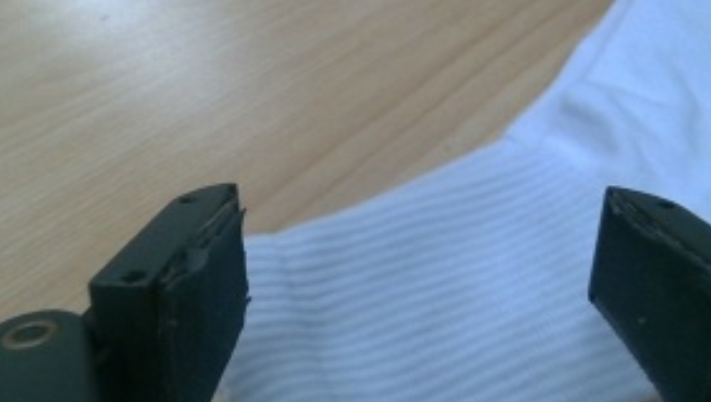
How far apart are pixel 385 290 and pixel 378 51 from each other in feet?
0.330

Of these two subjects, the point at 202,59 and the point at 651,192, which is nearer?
the point at 651,192

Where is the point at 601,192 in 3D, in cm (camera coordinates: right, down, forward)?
(6.4, -0.2, 13.9)

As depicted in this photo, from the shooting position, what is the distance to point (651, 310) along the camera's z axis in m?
0.085

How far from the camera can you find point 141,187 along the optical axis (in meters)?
0.173

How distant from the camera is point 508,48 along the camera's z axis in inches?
7.39

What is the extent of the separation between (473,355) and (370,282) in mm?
30

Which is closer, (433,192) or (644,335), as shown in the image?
(644,335)

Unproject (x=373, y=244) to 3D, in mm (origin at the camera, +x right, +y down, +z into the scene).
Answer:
(5, 11, 135)

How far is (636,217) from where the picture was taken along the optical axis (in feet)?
0.297

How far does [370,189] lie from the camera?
161 millimetres

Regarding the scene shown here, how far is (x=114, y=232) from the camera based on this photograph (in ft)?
0.539

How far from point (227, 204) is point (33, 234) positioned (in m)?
0.103

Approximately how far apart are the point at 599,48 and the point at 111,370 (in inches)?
6.54

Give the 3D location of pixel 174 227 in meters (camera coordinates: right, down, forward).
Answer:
(-0.028, 0.004, 0.087)

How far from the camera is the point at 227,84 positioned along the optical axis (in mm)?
195

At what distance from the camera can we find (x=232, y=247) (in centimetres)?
9.7

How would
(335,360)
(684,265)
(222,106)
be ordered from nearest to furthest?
(684,265)
(335,360)
(222,106)

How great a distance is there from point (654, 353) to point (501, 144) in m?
0.086

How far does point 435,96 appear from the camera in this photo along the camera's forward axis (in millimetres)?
179

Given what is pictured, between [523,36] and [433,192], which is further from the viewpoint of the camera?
[523,36]

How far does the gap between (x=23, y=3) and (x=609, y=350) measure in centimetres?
26.0

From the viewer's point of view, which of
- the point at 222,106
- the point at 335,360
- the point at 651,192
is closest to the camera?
the point at 335,360
